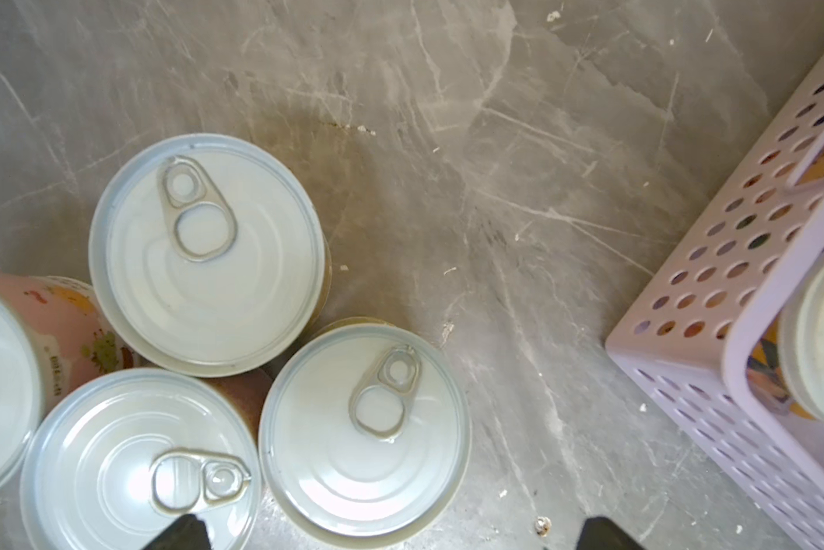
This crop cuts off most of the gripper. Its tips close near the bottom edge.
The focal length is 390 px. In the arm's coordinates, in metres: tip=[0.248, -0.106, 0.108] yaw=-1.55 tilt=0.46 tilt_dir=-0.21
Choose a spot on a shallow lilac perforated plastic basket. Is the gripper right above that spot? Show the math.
Shallow lilac perforated plastic basket: pixel (755, 228)
Spot straight below the gripper: (373, 465)
Error right in the image ≈ 0.164 m
Error up in the image ≈ 0.084 m
Image right, in the arm's axes = (cos(yaw), sin(yaw)) = (cos(-1.55), sin(-1.55)) = (0.021, -1.000)
Image up, in the arm's axes = (-sin(yaw), cos(yaw)) = (1.000, 0.021)
Move = error right × image right + error up × image up = 0.164 × (0.021, -1.000) + 0.084 × (1.000, 0.021) = (0.087, -0.162) m
Goal = tip + move = (0.248, -0.106) + (0.087, -0.162) = (0.335, -0.268) m
Distance to move = √(0.087² + (-0.162)²) = 0.184 m
Lined up (within 0.02 m)? 0.184 ≥ 0.02, so no
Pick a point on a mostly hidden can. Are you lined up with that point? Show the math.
Mostly hidden can: pixel (207, 245)
Spot straight below the gripper: (373, 465)
Error right in the image ≈ -0.056 m
Error up in the image ≈ 0.072 m
Image right, in the arm's axes = (cos(yaw), sin(yaw)) = (cos(-1.55), sin(-1.55)) = (0.021, -1.000)
Image up, in the arm's axes = (-sin(yaw), cos(yaw)) = (1.000, 0.021)
Move = error right × image right + error up × image up = -0.056 × (0.021, -1.000) + 0.072 × (1.000, 0.021) = (0.071, 0.058) m
Goal = tip + move = (0.248, -0.106) + (0.071, 0.058) = (0.319, -0.048) m
Distance to move = √(0.071² + 0.058²) = 0.092 m
Lined up (within 0.02 m)? 0.092 ≥ 0.02, so no
